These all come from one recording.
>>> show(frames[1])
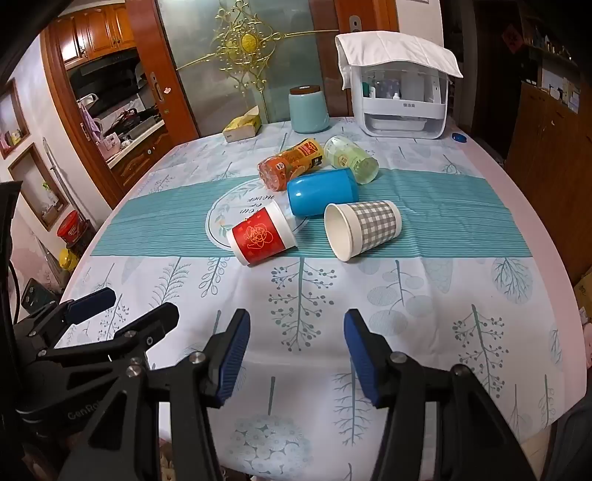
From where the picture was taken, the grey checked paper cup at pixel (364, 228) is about 24.9 centimeters away.
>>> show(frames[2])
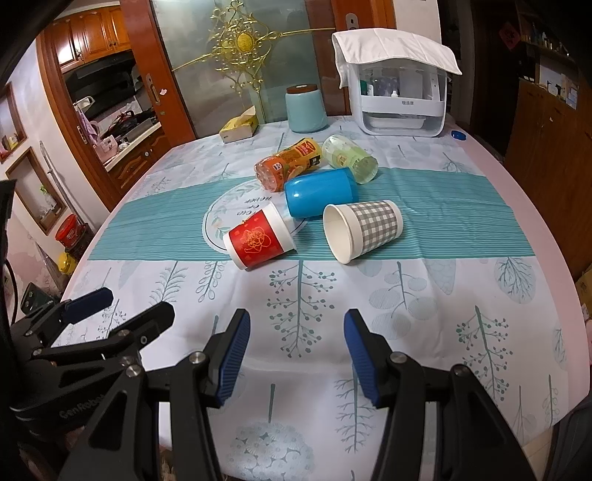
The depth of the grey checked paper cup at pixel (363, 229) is 24.0 centimeters.
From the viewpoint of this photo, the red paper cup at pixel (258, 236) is 26.4 centimeters away.
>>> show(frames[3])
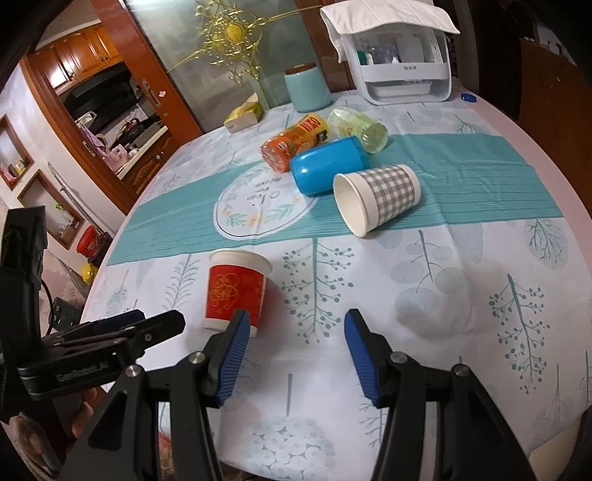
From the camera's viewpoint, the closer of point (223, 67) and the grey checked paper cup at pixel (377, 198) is the grey checked paper cup at pixel (377, 198).
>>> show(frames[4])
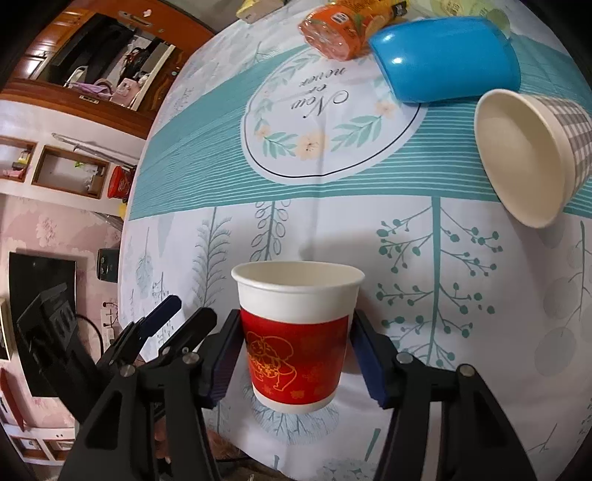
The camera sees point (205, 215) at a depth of 23.7 centimeters.
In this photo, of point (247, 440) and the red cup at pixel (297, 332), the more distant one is point (247, 440).
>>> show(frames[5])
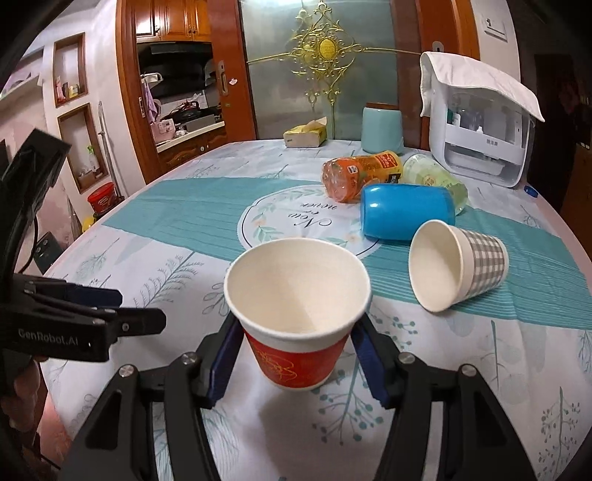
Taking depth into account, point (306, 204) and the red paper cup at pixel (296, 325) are 21.6 centimeters apart.
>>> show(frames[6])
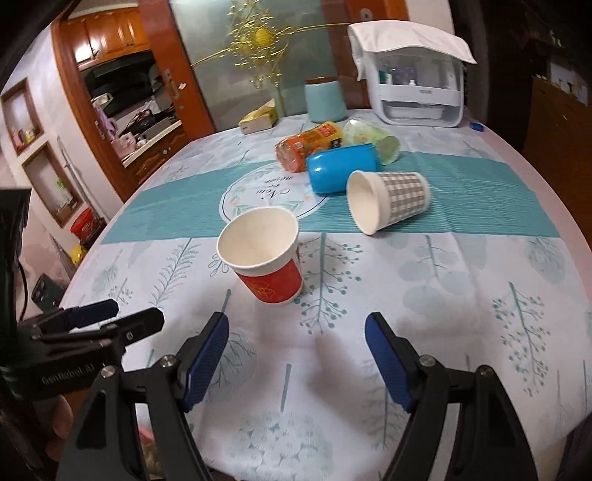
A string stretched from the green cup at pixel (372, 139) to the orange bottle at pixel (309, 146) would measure 10.8 centimeters.
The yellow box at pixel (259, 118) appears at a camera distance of 59.5 centimeters.
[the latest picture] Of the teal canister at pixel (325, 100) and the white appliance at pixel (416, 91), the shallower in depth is the white appliance.
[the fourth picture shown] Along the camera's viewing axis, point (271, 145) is 19.7 centimeters out.
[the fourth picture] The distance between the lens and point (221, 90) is 27.3 centimeters.
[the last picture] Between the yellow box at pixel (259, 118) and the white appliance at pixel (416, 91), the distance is 45.5 centimeters.
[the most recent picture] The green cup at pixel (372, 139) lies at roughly 32.5 centimeters from the camera.
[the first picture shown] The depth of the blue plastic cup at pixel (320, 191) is 31.4 centimeters.
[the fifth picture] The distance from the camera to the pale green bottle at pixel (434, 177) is 26.1 centimeters.
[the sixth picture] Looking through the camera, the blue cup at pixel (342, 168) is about 28.3 centimeters away.
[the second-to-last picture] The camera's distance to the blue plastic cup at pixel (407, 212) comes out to 20.6 centimeters.
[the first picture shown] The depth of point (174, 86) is 58.8 centimeters.
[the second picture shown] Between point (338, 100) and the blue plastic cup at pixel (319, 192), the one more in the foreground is the blue plastic cup at pixel (319, 192).
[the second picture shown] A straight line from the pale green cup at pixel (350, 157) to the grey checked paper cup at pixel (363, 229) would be 17.7 centimeters long.
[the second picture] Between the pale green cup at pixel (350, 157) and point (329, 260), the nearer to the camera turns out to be point (329, 260).
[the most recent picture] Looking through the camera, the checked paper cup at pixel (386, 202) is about 21.1 centimeters away.
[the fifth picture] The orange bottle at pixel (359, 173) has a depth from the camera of 28.7 centimeters.
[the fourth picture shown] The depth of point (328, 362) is 9.8 centimeters.
